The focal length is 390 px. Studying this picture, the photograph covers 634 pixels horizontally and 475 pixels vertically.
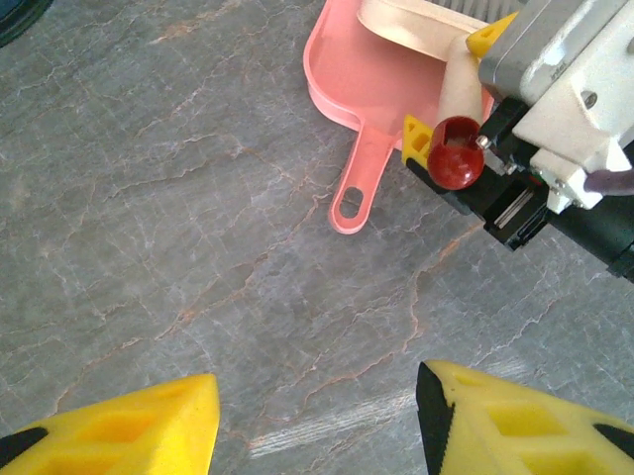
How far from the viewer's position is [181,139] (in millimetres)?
282

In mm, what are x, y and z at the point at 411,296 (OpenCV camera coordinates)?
(74, 43, 288)

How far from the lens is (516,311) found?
294 mm

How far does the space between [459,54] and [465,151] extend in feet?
0.310

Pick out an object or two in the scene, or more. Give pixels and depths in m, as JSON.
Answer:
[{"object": "dustpan", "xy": [367, 74], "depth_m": 0.295}]

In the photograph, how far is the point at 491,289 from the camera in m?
0.294

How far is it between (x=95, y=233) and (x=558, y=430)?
0.287 m

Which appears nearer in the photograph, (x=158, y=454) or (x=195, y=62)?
(x=158, y=454)

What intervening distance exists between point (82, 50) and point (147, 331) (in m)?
0.208

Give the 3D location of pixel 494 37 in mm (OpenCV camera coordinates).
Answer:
(97, -107, 205)

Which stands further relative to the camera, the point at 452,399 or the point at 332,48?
the point at 332,48

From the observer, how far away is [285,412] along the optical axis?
0.274 m

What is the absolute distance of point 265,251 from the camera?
11.09 inches

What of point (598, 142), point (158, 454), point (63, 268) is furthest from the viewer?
point (63, 268)

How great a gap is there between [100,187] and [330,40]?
20.1cm

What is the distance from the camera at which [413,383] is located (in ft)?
0.929

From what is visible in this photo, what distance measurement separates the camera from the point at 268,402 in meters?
0.274

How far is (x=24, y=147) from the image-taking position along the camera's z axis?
0.893 feet
